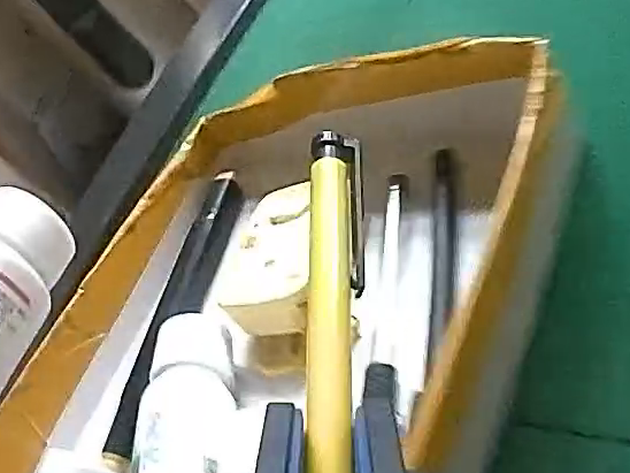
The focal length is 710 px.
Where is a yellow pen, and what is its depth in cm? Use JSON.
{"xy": [335, 222], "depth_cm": 15.1}
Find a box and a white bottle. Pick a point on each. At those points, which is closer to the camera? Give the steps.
Box: pixel (482, 97), depth ~ 24.0 cm
White bottle: pixel (189, 429), depth ~ 21.8 cm
Compare the depths: 21.8 < 24.0
Answer: white bottle
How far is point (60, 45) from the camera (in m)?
1.845
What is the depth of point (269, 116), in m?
0.308
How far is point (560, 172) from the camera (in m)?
0.218
